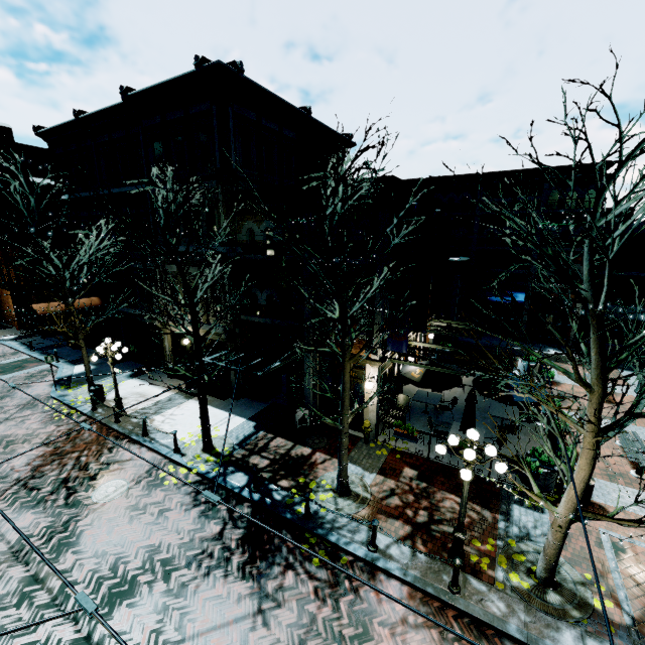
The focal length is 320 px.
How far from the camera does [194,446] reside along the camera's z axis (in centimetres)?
1249

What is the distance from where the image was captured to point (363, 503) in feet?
32.4

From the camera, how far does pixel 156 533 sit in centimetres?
900

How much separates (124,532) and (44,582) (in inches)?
68.5

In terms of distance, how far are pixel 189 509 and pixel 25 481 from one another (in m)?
6.13

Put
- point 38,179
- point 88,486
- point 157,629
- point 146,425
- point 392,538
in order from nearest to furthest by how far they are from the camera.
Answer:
1. point 157,629
2. point 392,538
3. point 88,486
4. point 146,425
5. point 38,179

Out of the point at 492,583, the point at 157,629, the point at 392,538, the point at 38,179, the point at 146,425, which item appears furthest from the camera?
the point at 38,179

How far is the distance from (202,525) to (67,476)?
18.8 feet

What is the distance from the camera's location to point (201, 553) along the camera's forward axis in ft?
27.7

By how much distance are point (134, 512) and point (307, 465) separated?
5.49m

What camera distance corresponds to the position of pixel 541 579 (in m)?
7.53

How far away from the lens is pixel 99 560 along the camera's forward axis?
823 cm

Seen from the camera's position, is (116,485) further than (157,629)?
Yes

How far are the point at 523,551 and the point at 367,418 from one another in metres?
6.12

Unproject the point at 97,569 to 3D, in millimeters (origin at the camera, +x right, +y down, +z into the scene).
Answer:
(-5593, 6143, 8008)

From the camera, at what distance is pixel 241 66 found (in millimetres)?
12500

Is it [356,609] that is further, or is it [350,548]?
[350,548]

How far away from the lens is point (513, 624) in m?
6.79

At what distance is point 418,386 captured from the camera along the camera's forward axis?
13.6m

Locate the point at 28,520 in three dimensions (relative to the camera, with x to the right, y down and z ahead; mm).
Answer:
(-8561, 5771, 9398)

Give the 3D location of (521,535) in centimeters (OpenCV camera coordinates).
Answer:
(545, 583, 883)

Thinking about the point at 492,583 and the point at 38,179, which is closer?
the point at 492,583

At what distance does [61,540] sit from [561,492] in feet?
47.6
